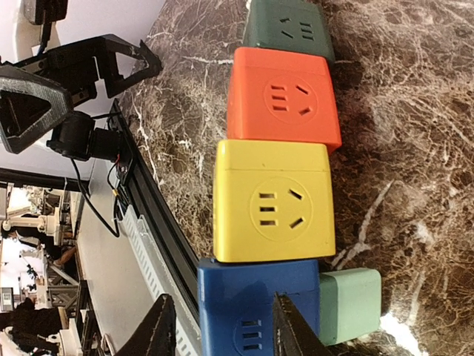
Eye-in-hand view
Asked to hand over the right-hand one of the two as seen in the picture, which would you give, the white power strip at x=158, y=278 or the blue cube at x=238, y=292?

the blue cube

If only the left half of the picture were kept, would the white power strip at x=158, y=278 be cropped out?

no

